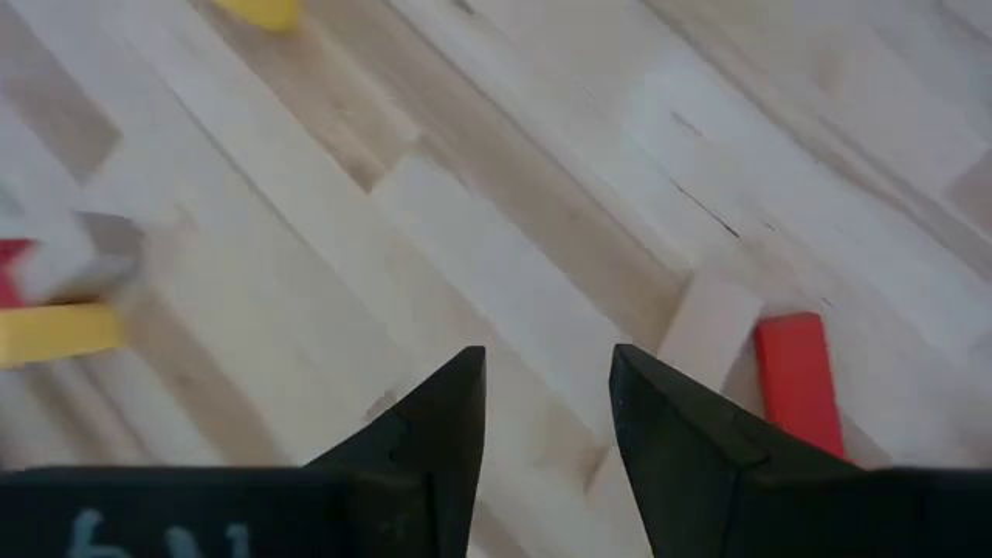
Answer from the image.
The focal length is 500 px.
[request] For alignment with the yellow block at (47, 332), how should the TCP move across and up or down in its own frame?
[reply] 10.1 inches to the left; 2.5 inches down.
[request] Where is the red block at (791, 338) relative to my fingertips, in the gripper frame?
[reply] 4.3 inches to the right; 1.4 inches down; 3.5 inches forward.
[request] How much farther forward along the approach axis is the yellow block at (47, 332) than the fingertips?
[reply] 5.8 inches.
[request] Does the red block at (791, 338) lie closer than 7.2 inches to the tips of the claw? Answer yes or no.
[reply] Yes.
